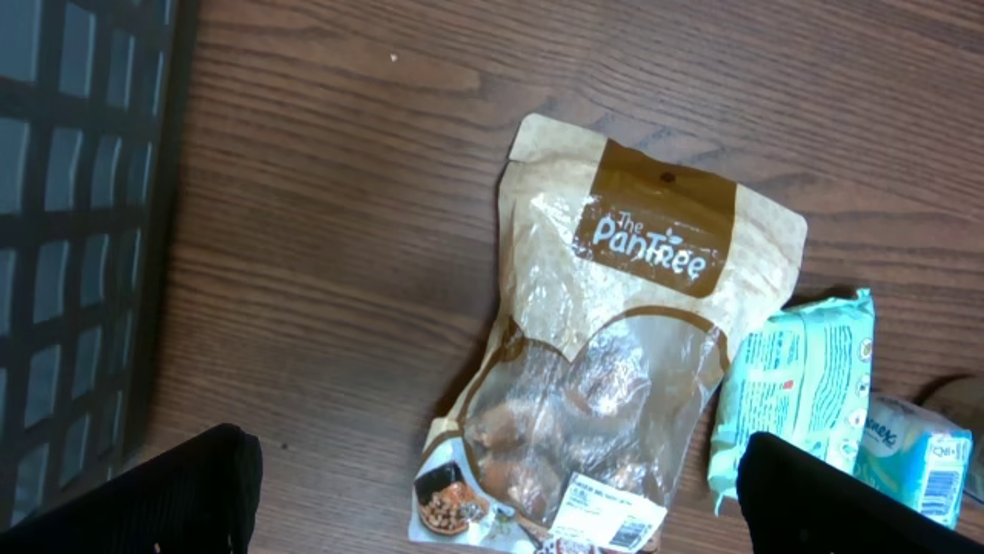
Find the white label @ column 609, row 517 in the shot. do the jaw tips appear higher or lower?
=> higher
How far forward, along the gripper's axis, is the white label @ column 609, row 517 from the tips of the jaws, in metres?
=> 0.100 m
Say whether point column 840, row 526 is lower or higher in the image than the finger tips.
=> lower
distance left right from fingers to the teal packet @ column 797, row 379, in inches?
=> 6.1 in to the right
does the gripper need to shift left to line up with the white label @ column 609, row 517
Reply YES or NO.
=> NO
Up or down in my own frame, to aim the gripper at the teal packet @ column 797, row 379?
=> down
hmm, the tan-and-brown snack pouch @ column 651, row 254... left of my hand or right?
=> right
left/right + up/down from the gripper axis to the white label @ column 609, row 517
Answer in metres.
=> 0.059 m to the right / 0.144 m down
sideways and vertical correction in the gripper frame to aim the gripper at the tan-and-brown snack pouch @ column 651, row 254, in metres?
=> 0.074 m to the right / 0.020 m down
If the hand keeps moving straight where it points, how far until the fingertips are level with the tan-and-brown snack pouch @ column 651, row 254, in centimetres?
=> 14.3 cm
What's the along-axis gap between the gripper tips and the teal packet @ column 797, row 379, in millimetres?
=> 135 mm
